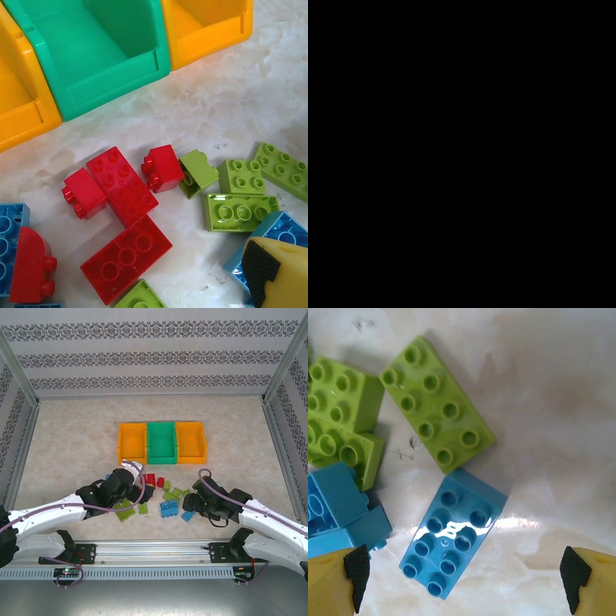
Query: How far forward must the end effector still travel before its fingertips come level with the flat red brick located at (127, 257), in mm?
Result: 66
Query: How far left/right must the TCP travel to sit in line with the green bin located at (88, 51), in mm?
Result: left 35
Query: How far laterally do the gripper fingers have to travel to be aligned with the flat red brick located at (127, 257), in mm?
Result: right 7
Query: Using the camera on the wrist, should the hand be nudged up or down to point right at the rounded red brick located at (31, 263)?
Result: down
